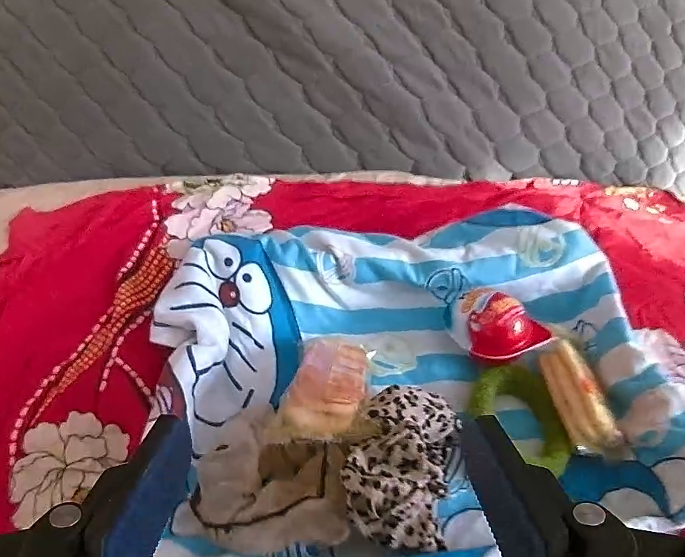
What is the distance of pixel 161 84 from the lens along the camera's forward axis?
0.45 m

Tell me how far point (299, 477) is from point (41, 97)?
1.688ft

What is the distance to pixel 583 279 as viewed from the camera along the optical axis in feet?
1.02

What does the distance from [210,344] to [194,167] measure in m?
0.32

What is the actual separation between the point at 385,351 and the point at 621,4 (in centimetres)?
53.2

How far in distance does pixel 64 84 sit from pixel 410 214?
1.382 feet

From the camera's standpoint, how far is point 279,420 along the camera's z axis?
0.22m

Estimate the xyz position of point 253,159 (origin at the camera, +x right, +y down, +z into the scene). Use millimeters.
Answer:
(-103, -138, 514)

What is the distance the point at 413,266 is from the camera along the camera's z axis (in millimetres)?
325

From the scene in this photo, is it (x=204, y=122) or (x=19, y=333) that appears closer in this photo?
(x=19, y=333)

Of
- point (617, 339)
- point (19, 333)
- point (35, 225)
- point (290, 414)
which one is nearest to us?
point (290, 414)

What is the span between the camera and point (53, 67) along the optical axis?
0.41m

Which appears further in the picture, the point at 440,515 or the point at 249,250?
the point at 249,250

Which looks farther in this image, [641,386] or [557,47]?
[557,47]

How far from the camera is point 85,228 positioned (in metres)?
0.38

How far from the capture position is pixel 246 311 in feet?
0.99

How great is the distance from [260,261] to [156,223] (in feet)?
0.44

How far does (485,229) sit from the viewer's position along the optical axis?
1.094 feet

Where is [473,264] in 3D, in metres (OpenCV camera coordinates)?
(0.093, -0.010, 0.317)

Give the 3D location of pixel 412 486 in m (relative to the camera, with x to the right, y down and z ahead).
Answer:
(0.032, 0.094, 0.190)

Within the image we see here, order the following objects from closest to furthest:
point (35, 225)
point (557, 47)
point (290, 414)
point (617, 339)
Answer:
1. point (290, 414)
2. point (617, 339)
3. point (35, 225)
4. point (557, 47)

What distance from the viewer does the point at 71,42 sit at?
40.4 cm

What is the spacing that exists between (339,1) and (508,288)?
1.128ft
